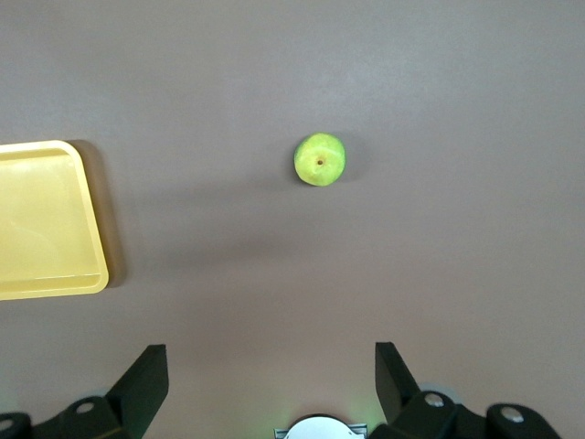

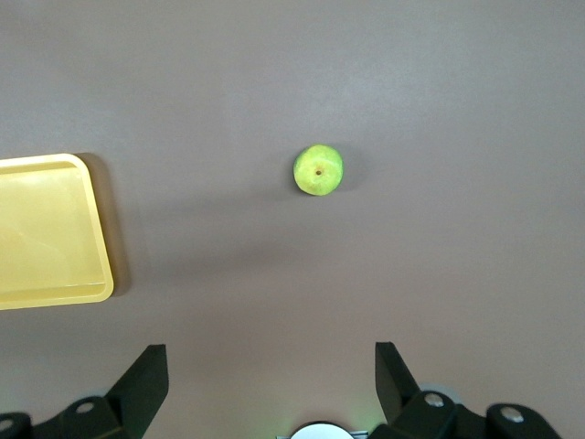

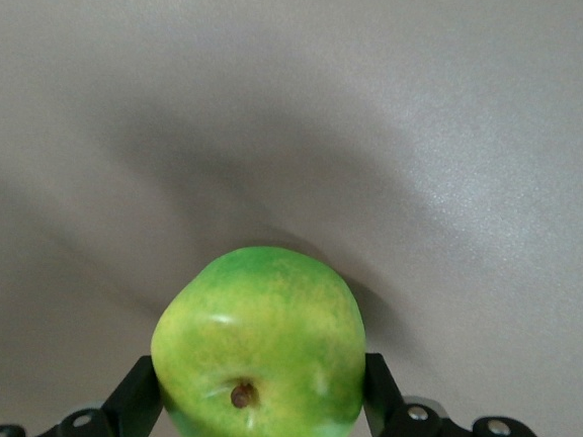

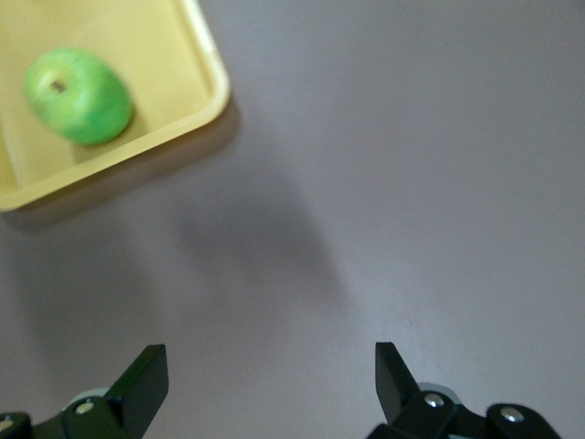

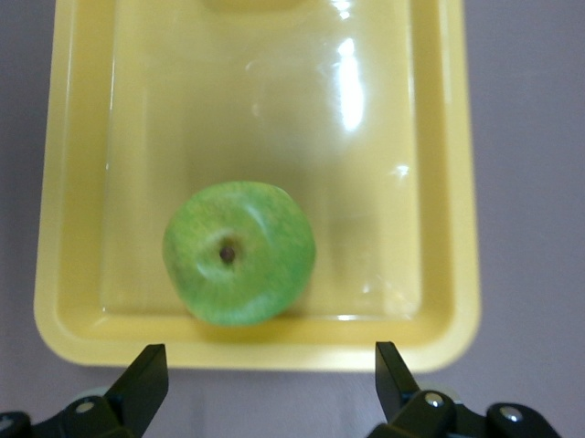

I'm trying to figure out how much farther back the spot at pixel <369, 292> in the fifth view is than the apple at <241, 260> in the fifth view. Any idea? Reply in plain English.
Depth difference is 5.9 cm.
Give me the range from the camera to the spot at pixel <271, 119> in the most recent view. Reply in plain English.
24.5 cm from the camera.
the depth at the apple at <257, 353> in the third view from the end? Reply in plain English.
11.5 cm, roughly.
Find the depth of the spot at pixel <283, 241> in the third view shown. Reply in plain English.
That's 17.8 cm.
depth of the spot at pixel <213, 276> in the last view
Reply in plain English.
Close to 16.7 cm.
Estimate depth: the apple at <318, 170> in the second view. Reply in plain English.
The apple at <318, 170> in the second view sits about 52.4 cm away.
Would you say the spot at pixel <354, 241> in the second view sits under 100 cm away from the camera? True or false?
true
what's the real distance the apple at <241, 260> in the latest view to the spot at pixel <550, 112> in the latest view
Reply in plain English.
Roughly 23.0 cm.
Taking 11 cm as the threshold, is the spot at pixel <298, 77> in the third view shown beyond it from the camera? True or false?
true
